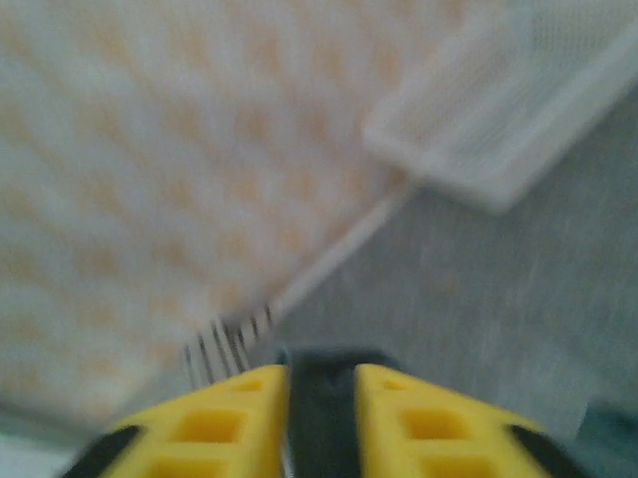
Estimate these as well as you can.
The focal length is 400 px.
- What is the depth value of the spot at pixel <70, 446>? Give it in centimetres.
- 62.1 centimetres.
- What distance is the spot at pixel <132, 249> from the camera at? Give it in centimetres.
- 56.1 centimetres.
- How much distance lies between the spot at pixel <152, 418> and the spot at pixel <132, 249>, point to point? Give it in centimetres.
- 54.7 centimetres.
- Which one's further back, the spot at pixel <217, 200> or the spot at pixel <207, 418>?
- The spot at pixel <217, 200>.
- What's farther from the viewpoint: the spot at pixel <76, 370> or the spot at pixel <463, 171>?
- The spot at pixel <76, 370>.
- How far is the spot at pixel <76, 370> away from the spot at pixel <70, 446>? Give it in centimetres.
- 12.4 centimetres.
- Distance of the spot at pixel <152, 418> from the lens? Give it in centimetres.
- 6.8 centimetres.
